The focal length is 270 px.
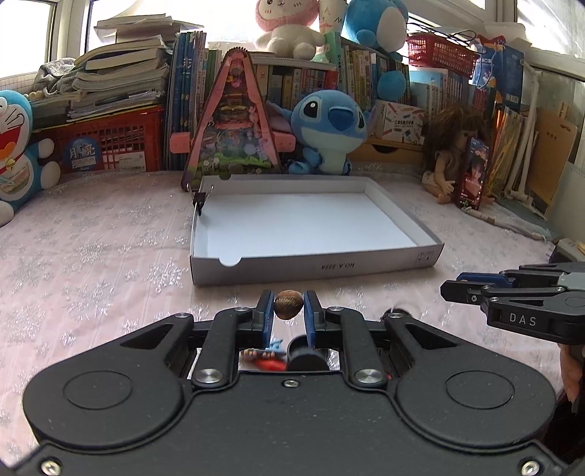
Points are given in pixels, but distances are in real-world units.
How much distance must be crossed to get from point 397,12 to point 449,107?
29.1 centimetres

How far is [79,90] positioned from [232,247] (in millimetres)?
428

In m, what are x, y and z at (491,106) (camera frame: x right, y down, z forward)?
(0.610, -0.376, 0.598)

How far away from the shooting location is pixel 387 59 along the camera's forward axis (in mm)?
554

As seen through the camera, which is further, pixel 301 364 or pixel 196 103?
pixel 196 103

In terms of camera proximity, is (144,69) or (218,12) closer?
(144,69)

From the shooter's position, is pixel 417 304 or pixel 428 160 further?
pixel 428 160

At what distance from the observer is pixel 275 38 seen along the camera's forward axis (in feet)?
1.632

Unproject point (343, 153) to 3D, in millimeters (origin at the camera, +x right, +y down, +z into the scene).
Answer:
(99, -143, 492)

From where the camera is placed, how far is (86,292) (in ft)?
0.713

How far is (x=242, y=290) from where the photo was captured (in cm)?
26.0

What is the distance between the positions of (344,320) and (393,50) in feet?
2.439

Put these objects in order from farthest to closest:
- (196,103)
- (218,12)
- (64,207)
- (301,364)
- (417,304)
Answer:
(218,12), (196,103), (64,207), (417,304), (301,364)

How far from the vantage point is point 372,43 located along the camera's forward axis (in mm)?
521

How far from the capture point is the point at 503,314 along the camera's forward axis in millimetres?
130

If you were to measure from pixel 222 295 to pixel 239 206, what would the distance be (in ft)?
0.608

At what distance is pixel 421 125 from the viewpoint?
0.599 m

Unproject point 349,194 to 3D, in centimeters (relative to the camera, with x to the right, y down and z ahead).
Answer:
(10.8, -6.6, 49.0)

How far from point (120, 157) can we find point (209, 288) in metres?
0.398

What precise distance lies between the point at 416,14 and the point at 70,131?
97.5 centimetres

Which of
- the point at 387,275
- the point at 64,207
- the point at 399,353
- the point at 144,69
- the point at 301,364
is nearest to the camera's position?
the point at 399,353

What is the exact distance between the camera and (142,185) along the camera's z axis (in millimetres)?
446

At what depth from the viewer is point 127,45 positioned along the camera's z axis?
1.145ft
